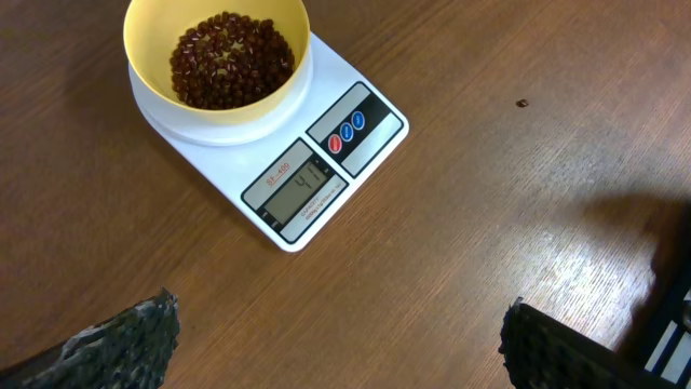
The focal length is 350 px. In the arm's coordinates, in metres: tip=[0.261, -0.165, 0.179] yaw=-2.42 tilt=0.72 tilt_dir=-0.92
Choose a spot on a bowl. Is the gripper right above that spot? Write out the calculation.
Bowl: pixel (159, 19)
Going straight down, the gripper lands at: (327, 298)
Offset right in the picture ≈ -0.126 m
Offset up in the picture ≈ 0.190 m
Picture right, in the arm's axes = (cos(yaw), sin(yaw)) = (cos(-2.42), sin(-2.42)) = (-0.751, -0.661)
Picture up, in the arm's axes = (-sin(yaw), cos(yaw)) = (0.661, -0.751)
Move = offset right × picture right + offset up × picture up = -0.126 × (-0.751, -0.661) + 0.190 × (0.661, -0.751) = (0.220, -0.059) m
New position = tip + move = (0.261, -0.165) + (0.220, -0.059) = (0.481, -0.224) m
Length of the move = √(0.220² + (-0.059)²) = 0.228 m
Lined up (within 0.02 m)? 0.228 ≥ 0.02, so no
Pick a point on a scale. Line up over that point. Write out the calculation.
Scale: pixel (298, 157)
Going straight down, the gripper lands at: (327, 298)
Offset right in the picture ≈ -0.026 m
Offset up in the picture ≈ 0.110 m
Picture right, in the arm's axes = (cos(yaw), sin(yaw)) = (cos(-2.42), sin(-2.42)) = (-0.751, -0.661)
Picture up, in the arm's axes = (-sin(yaw), cos(yaw)) = (0.661, -0.751)
Move = offset right × picture right + offset up × picture up = -0.026 × (-0.751, -0.661) + 0.110 × (0.661, -0.751) = (0.092, -0.065) m
New position = tip + move = (0.261, -0.165) + (0.092, -0.065) = (0.353, -0.230) m
Length of the move = √(0.092² + (-0.065)²) = 0.113 m
Lined up already (within 0.02 m)? 0.113 ≥ 0.02, so no
